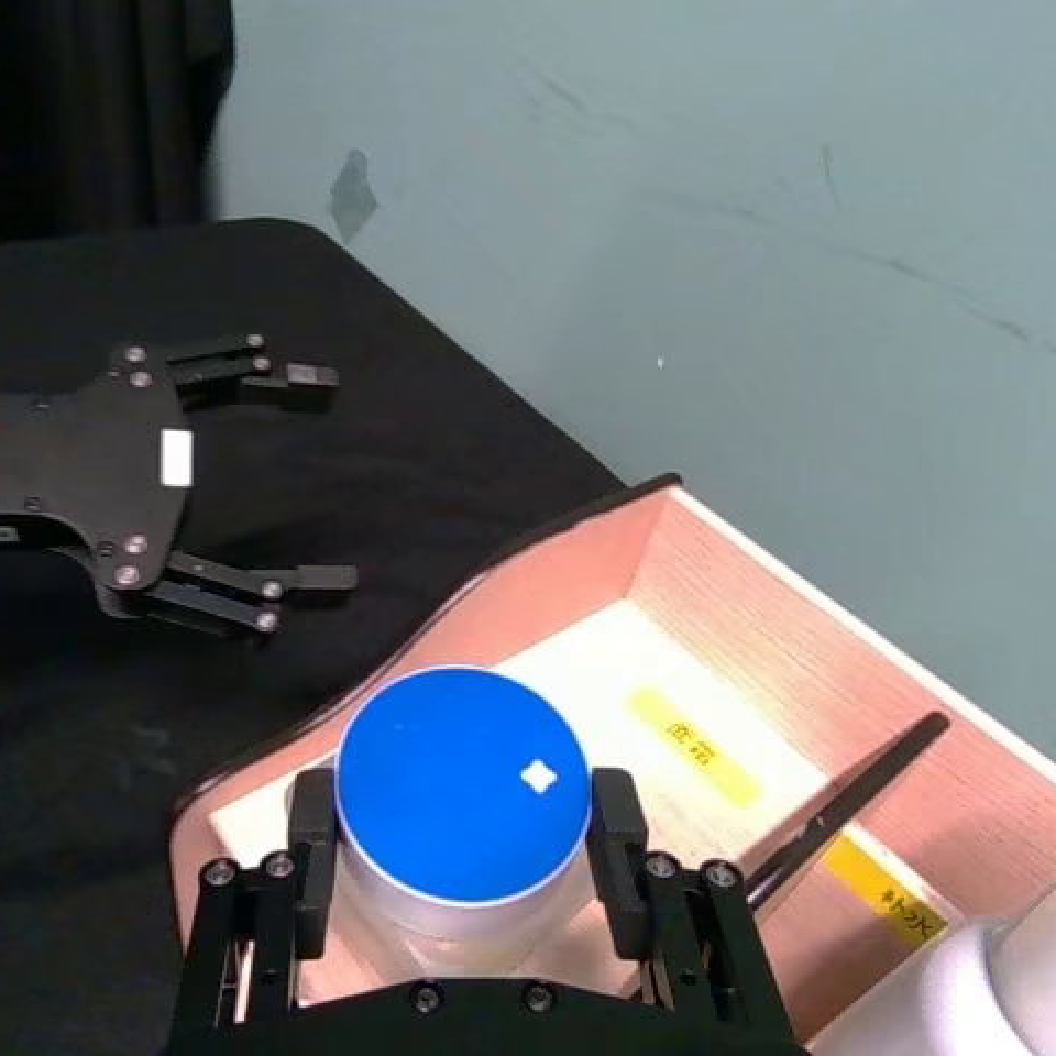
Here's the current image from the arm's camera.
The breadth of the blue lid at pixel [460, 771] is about 4.4cm.
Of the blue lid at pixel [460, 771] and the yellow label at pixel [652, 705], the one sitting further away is the yellow label.
